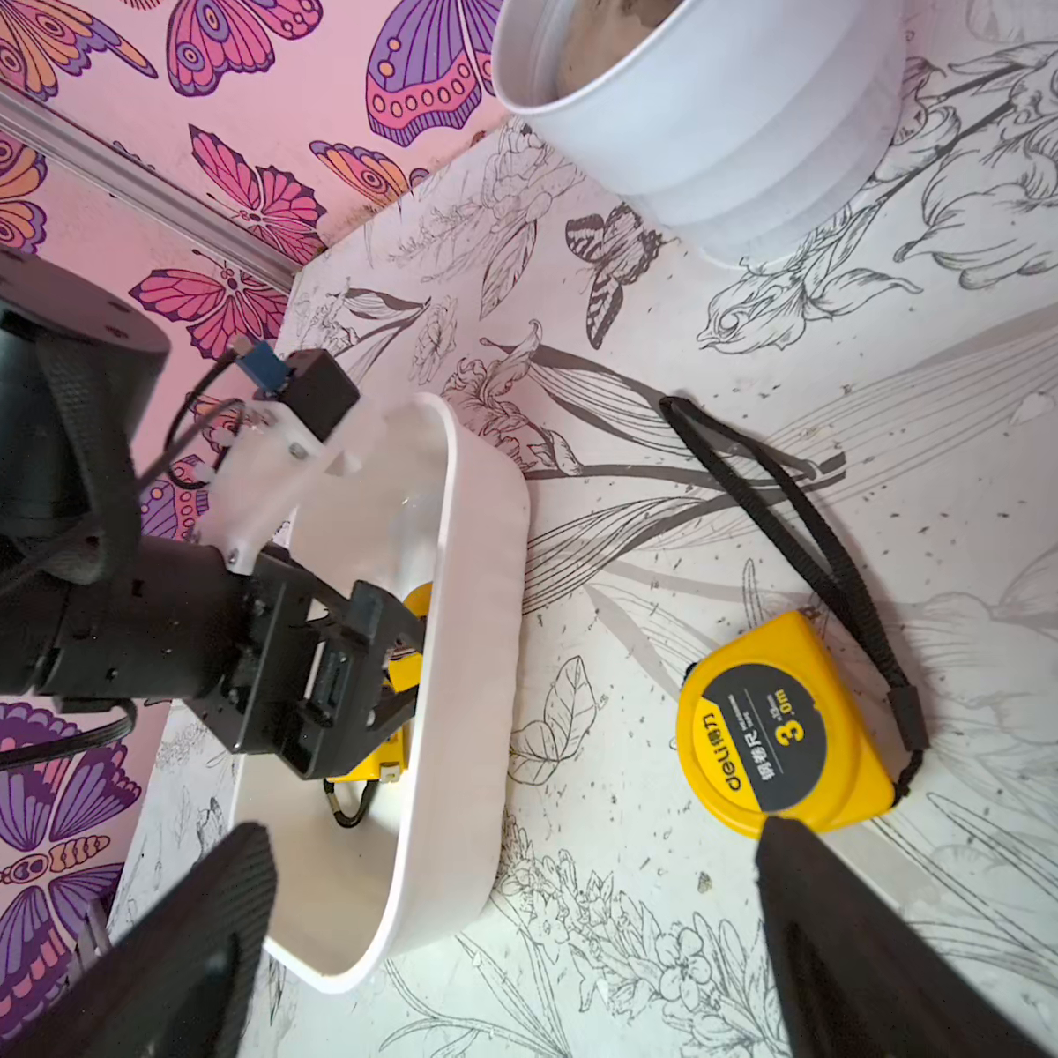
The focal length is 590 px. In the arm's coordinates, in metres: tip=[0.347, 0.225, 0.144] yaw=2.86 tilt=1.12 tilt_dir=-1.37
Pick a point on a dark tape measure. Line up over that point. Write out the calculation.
Dark tape measure: pixel (772, 740)
Spot straight below the gripper: (825, 850)
Gap right in the picture ≈ -0.001 m
Gap up in the picture ≈ 0.027 m
Picture right, in the arm's axes = (cos(yaw), sin(yaw)) = (cos(2.86), sin(2.86)) = (-0.961, 0.278)
Picture up, in the arm's axes = (-sin(yaw), cos(yaw)) = (-0.278, -0.961)
Move = gap right · picture right + gap up · picture up = -0.001 · (-0.961, 0.278) + 0.027 · (-0.278, -0.961) = (-0.007, -0.026) m
Target = tip + move = (0.347, 0.225) + (-0.007, -0.026) = (0.340, 0.199) m
Length of the move = √((-0.007)² + (-0.026)²) = 0.027 m
Lined up before the move (within 0.02 m)? 0.027 ≥ 0.02, so no
